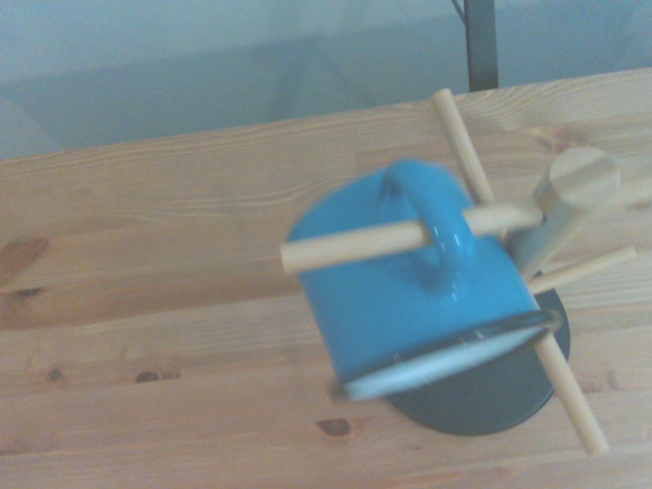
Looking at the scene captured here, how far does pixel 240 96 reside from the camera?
1063mm

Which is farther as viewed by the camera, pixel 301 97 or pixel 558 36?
pixel 301 97

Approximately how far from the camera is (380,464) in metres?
0.467

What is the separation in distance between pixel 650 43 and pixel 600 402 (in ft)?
2.571

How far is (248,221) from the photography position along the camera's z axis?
1.778ft

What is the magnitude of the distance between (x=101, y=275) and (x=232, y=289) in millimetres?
118

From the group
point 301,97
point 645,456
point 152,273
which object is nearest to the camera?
point 645,456

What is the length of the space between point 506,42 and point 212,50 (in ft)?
1.521

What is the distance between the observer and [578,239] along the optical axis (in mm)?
505

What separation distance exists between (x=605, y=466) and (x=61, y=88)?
37.15 inches

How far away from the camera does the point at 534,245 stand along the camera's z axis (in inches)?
8.52

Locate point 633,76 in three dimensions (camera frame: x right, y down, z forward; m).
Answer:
(0.272, -0.154, 0.546)

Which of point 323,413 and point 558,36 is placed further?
point 558,36

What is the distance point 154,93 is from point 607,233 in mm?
782

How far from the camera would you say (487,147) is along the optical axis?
54.0cm

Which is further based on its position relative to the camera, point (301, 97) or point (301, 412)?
point (301, 97)

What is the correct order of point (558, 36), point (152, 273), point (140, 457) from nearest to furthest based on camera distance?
point (140, 457) < point (152, 273) < point (558, 36)

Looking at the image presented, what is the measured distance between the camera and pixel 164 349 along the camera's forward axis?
514 mm

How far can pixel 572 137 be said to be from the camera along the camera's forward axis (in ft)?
1.754

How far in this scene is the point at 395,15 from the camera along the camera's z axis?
0.914 m

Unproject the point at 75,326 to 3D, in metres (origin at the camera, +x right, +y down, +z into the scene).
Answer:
(-0.211, 0.064, 0.529)

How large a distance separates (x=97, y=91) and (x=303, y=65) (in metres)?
0.342

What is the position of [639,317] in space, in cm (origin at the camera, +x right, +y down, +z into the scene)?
(24.4, 5.1, 48.0)
